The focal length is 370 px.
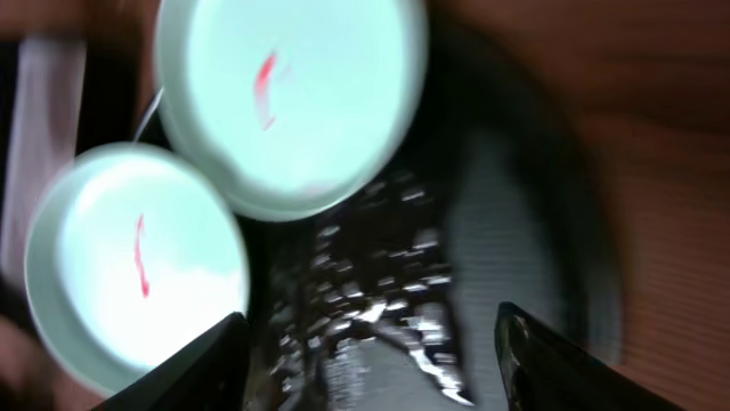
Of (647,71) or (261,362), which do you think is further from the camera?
(261,362)

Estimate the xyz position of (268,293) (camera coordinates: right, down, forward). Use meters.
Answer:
(-0.064, 0.062, 0.255)

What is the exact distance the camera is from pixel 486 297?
0.643 ft

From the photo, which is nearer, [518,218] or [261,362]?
[518,218]

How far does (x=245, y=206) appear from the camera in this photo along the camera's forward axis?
24.5 centimetres

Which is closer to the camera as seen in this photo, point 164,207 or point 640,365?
point 640,365

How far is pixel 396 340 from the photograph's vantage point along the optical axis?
217mm

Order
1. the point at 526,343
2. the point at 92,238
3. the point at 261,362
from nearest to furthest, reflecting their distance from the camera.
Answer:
1. the point at 526,343
2. the point at 261,362
3. the point at 92,238

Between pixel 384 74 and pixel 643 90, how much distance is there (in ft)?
0.404

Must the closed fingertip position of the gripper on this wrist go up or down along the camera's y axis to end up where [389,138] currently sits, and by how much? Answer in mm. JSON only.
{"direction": "up", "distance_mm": 71}

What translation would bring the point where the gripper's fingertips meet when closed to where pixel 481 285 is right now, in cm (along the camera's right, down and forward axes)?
(6.4, 0.9, 10.2)

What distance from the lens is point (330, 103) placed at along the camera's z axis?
0.220m

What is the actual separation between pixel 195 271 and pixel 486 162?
223 millimetres

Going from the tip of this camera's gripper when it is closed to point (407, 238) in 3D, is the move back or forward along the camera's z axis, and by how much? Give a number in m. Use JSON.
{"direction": "forward", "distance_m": 0.118}

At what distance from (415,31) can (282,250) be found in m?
0.157

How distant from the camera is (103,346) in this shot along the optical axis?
1.019ft

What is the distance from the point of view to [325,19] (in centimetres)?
21.1

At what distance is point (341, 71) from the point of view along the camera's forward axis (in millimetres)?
213

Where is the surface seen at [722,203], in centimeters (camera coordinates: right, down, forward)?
(15.7, 0.0, 15.9)

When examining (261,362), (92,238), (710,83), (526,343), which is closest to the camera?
(526,343)

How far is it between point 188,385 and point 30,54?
0.432 metres

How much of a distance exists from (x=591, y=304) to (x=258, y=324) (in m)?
0.205

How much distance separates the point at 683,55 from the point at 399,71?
0.128 metres

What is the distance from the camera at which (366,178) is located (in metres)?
0.214

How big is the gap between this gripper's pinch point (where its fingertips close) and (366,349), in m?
0.141

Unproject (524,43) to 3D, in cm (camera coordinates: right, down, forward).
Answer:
(8.3, -8.2, 18.9)

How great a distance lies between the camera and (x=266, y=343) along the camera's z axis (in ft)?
0.844
